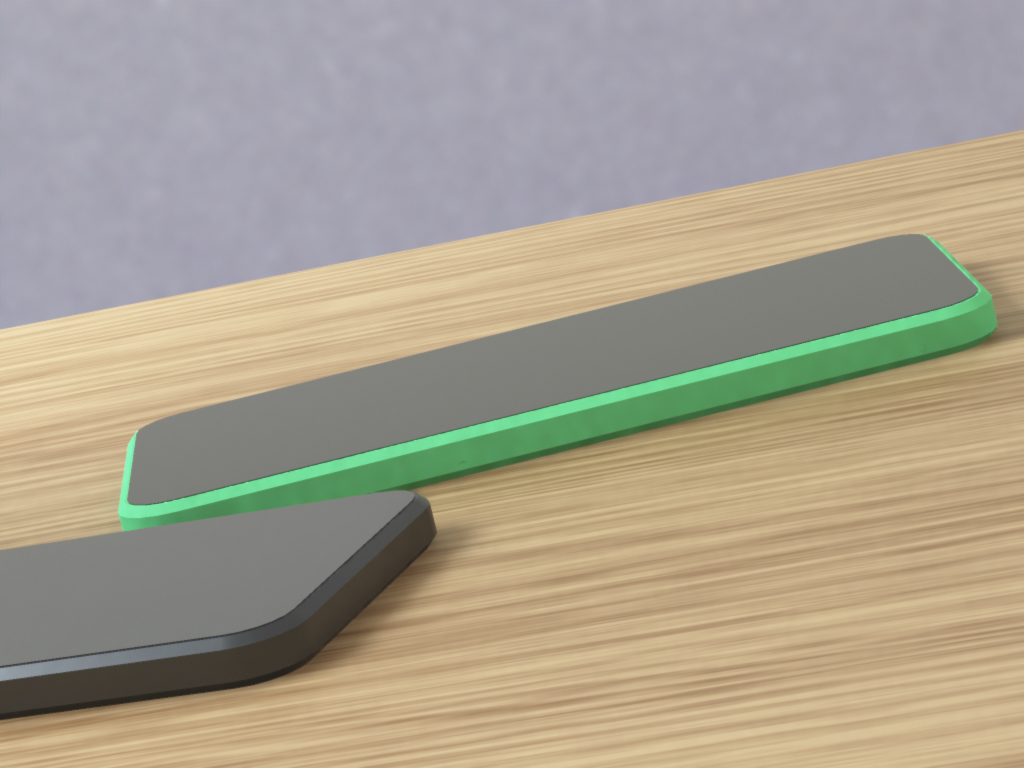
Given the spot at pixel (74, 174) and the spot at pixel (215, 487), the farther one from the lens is the spot at pixel (74, 174).
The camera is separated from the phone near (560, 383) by 27.1 inches.
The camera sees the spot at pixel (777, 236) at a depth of 32.0 inches.
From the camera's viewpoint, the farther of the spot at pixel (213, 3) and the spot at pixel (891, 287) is the spot at pixel (213, 3).
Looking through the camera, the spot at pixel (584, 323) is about 28.9 inches away.
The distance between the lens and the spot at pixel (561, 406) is 26.5 inches.
